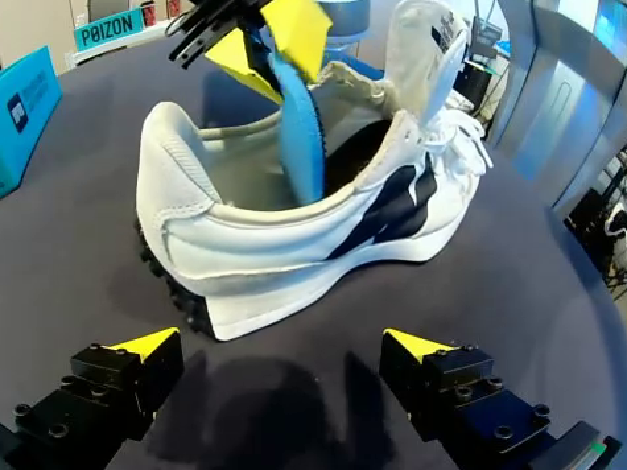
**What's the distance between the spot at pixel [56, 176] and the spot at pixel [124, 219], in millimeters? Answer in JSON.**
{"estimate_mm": 156}

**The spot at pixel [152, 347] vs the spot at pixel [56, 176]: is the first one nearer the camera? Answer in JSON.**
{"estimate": true}

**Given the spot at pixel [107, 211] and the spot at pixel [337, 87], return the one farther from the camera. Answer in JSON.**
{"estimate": "spot at pixel [107, 211]"}

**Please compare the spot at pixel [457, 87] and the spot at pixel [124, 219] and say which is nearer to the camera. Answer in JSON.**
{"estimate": "spot at pixel [124, 219]"}

